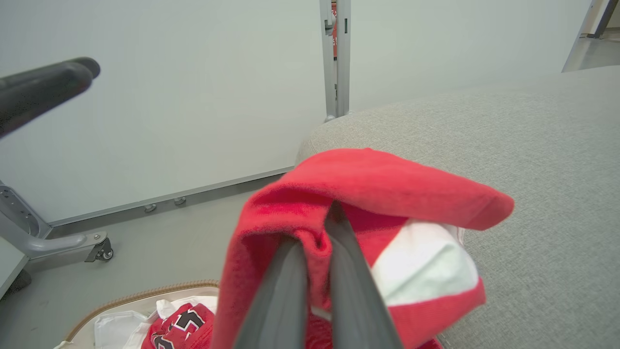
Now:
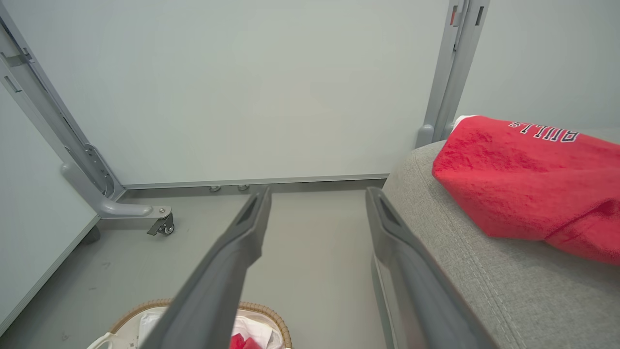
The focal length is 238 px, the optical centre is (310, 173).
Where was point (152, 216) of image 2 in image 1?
[87, 244]
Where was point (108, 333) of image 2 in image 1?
[64, 342]
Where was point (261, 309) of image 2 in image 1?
[210, 283]
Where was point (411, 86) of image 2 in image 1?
[309, 87]
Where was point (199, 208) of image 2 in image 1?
[137, 229]
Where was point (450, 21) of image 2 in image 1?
[325, 32]
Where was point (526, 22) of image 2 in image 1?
[380, 29]
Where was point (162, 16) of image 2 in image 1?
[72, 49]
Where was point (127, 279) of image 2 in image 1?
[71, 311]
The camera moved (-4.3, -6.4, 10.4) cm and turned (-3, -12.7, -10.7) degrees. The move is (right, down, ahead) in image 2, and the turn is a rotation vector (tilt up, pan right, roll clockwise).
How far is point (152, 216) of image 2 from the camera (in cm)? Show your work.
In image 1: (87, 244)
Lens distortion: too large to triangulate
Estimated depth: about 65.7 cm
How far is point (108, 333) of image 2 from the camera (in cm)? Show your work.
In image 1: (64, 342)
Lens distortion: too large to triangulate
Estimated depth: about 34.5 cm
